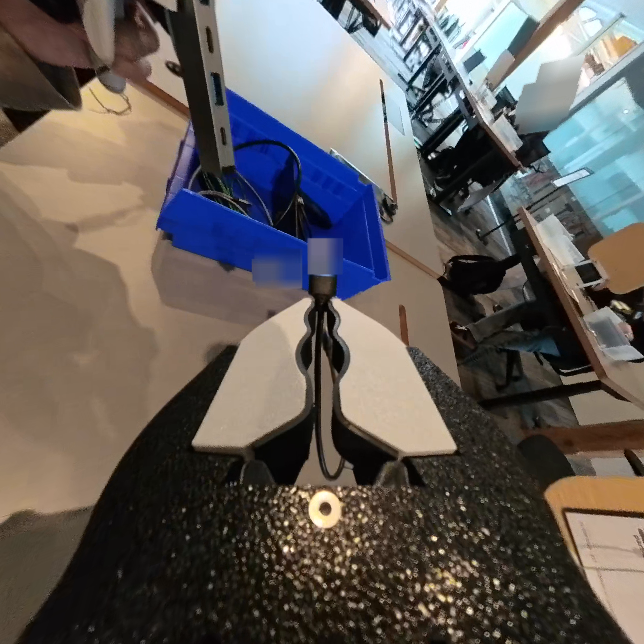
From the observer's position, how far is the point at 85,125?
33.1cm

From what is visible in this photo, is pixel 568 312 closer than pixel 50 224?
No

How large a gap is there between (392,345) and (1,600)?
293 mm

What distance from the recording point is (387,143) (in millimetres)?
909

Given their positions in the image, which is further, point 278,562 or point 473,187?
point 473,187

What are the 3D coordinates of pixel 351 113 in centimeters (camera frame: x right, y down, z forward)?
(9.0, -63.9, 82.7)

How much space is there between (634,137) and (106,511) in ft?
18.781

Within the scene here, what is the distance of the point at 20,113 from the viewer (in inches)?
11.64

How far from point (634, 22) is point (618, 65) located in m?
0.722

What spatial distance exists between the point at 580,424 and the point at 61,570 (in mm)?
4117

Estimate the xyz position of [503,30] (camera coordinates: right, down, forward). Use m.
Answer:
(2.913, -4.683, 4.334)

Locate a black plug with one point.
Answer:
[323, 283]

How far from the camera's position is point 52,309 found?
243 millimetres

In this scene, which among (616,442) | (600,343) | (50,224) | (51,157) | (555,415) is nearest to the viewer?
(50,224)

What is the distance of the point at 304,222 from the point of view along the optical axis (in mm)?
400

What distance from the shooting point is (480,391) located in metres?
2.005

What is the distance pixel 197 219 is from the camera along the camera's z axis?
0.286 meters

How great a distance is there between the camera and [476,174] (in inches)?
117.21
